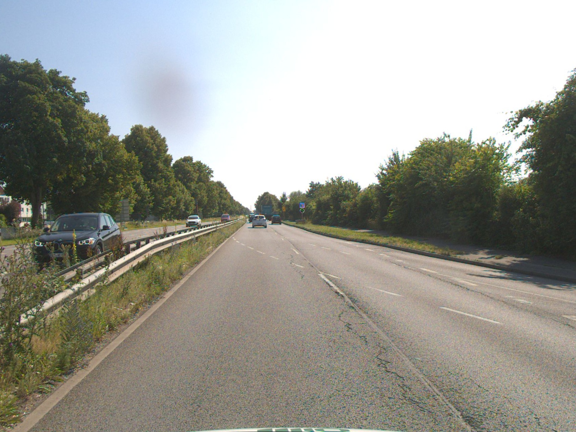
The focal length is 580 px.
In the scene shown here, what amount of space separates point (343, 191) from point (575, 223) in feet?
176

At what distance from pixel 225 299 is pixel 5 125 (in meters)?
58.7

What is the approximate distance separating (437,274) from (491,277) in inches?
57.3

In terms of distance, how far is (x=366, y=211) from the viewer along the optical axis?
5942 centimetres

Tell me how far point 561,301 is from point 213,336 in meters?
7.52

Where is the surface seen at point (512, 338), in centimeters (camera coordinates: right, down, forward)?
(295, 154, 774)

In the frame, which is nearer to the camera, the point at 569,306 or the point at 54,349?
the point at 54,349

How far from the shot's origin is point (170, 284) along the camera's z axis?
12054 millimetres

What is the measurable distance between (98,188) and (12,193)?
13.2m

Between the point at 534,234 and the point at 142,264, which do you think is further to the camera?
the point at 534,234

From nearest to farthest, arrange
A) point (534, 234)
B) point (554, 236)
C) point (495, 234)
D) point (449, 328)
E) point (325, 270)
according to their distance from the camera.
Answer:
1. point (449, 328)
2. point (325, 270)
3. point (554, 236)
4. point (534, 234)
5. point (495, 234)

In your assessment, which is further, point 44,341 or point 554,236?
point 554,236

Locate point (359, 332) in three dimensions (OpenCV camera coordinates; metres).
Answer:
(0.96, 1.49, 7.82)

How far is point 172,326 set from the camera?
25.9ft

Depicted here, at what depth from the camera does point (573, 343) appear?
24.6 ft

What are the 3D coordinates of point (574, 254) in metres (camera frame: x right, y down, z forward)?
(10.24, 1.32, 21.11)

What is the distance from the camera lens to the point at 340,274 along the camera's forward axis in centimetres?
1536

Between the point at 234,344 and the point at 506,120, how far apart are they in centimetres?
1765

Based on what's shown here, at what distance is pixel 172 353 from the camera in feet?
21.0

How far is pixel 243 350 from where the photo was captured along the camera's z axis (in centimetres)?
658

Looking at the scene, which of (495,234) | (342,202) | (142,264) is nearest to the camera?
(142,264)

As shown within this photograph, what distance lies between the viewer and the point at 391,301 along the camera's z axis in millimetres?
10757

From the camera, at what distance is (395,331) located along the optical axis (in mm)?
7818
